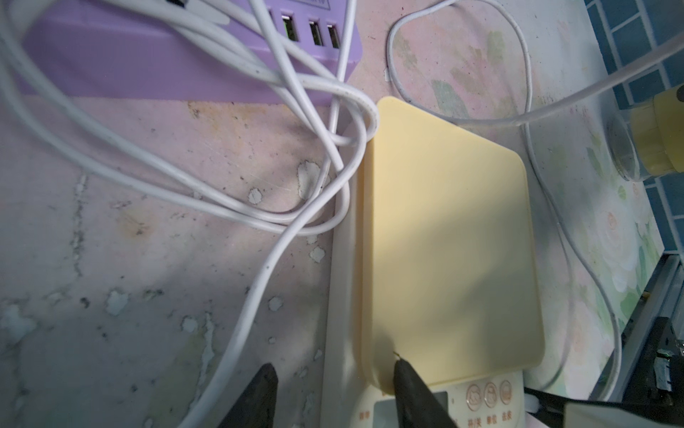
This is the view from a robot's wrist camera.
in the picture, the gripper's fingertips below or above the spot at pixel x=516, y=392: above
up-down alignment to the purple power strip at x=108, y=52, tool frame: up 0.10 meters
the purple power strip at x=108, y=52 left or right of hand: left
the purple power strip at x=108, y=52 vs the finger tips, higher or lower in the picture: higher
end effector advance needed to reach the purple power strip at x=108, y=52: 0.03 meters
